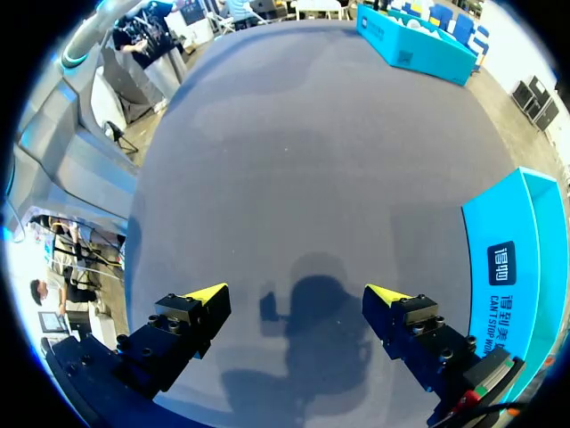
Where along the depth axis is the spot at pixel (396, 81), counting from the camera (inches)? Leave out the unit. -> 12.2
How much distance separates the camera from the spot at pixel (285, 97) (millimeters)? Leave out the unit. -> 316
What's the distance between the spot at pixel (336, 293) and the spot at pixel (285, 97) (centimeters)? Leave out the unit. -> 35.6
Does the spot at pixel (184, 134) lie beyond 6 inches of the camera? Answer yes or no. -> Yes.
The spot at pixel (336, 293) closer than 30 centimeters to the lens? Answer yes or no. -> Yes.
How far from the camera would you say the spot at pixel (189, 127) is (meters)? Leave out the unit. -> 0.329
